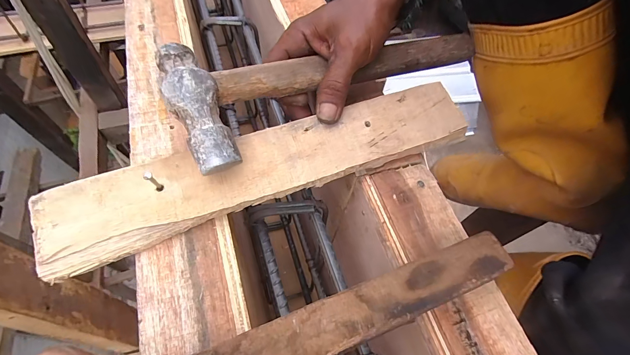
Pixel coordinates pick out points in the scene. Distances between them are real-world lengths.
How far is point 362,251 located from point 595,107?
0.264 meters

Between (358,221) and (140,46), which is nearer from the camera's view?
(358,221)

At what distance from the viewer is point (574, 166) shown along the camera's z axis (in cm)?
35.5

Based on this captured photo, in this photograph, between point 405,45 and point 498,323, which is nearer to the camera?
point 498,323

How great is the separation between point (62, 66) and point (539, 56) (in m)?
0.896

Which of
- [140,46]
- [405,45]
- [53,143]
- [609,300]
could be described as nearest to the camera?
[609,300]

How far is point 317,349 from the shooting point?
0.174 meters

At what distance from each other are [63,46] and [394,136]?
74.6cm

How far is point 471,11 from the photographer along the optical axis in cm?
31.3

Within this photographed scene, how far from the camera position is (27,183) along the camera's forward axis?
1.759 meters

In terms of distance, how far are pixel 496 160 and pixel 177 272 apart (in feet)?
1.573

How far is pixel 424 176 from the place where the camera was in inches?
10.97

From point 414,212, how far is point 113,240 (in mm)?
226

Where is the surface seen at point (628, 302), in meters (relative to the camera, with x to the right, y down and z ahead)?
(0.212, 0.084, 0.210)

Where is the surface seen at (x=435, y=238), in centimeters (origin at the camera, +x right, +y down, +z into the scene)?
(9.6, 4.9, 24.8)

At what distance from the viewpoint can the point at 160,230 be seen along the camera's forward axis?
218 millimetres

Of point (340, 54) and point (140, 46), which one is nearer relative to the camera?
point (340, 54)

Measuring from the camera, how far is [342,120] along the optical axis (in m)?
0.266

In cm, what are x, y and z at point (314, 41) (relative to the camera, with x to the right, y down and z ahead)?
(0.0, -11.3, 25.9)

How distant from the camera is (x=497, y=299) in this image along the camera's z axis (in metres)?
0.228

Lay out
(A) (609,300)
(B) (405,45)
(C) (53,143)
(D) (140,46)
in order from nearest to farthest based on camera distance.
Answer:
(A) (609,300)
(B) (405,45)
(D) (140,46)
(C) (53,143)

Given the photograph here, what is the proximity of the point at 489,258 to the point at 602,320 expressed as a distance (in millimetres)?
83

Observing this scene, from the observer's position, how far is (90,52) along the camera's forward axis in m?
0.681
